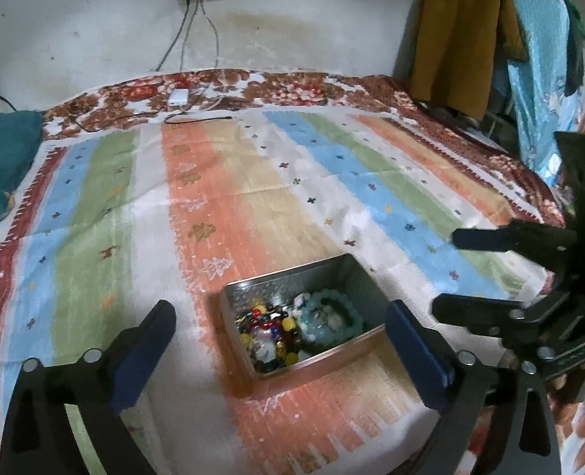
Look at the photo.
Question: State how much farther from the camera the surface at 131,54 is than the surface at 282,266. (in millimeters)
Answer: Around 334 mm.

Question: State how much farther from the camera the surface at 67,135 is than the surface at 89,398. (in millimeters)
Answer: Around 472 mm.

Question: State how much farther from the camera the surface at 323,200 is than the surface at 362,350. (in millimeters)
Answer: Around 217 mm.

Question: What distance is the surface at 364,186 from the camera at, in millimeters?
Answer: Around 500 mm.

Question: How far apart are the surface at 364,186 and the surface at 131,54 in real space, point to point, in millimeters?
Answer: Around 983 mm.

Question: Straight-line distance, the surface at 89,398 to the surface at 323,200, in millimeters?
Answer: Around 428 mm.

